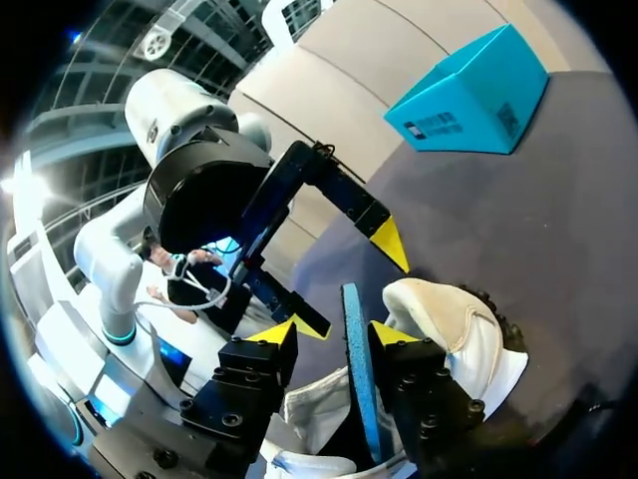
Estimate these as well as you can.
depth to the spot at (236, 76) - 154 inches.
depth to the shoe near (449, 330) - 3 inches.
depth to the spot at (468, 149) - 12 inches.
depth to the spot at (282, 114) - 50 inches.
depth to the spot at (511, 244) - 6 inches.
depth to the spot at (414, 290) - 4 inches.
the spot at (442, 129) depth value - 13 inches.
